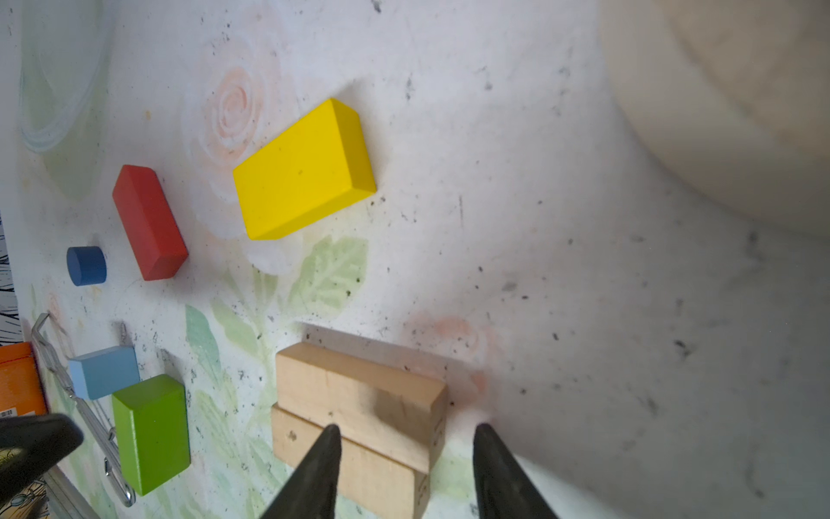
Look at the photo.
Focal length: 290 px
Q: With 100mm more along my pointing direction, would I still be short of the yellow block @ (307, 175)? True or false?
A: False.
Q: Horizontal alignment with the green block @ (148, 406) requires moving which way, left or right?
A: For the green block @ (148, 406), it's left.
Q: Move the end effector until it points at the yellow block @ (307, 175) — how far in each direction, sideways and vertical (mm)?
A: Slide 35mm left and 70mm up.
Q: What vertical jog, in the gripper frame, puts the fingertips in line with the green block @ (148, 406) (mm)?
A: Shift 65mm down.
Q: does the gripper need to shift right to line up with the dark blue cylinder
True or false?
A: False.
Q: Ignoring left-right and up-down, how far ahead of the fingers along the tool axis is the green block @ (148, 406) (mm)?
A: The green block @ (148, 406): 70mm.
